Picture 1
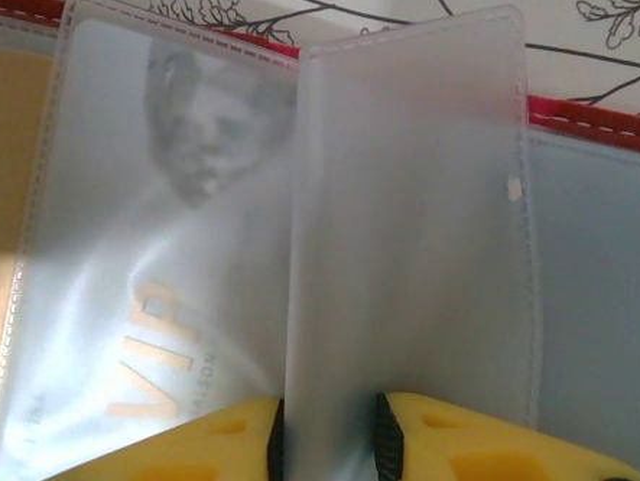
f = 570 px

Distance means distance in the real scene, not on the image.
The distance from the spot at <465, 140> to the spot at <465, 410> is 1.5 inches.
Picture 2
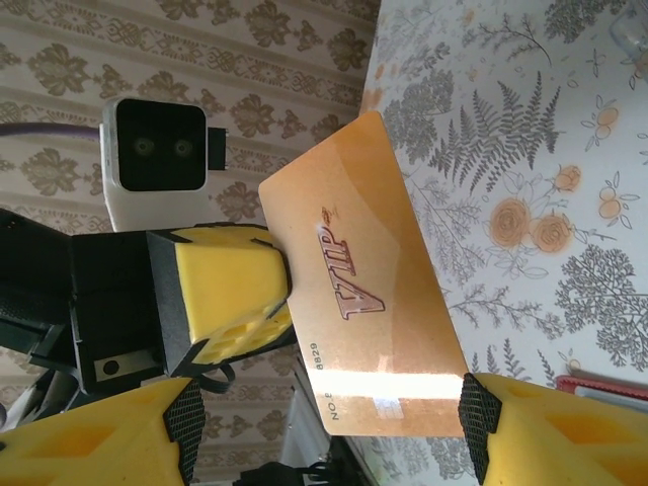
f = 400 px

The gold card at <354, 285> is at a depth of 4.6 inches.
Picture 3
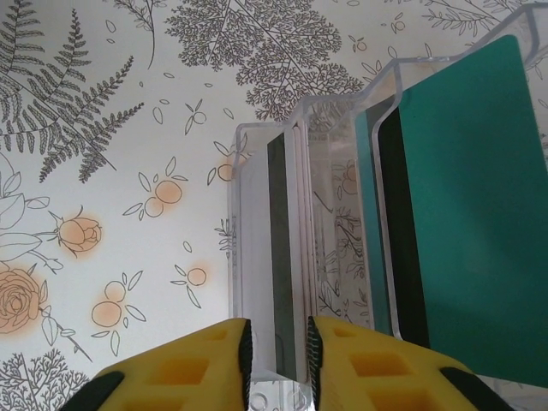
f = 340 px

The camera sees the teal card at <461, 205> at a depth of 3.5 inches.
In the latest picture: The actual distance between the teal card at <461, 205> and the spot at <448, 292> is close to 0.9 inches.
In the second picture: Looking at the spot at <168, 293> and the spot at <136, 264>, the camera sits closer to the spot at <168, 293>.
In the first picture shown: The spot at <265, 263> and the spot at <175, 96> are 1.1 inches apart.
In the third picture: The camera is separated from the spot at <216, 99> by 6.9 inches.
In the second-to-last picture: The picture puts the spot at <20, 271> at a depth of 8.1 inches.
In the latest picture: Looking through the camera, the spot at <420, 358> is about 2.6 inches away.
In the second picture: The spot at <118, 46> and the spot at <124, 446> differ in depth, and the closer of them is the spot at <124, 446>.
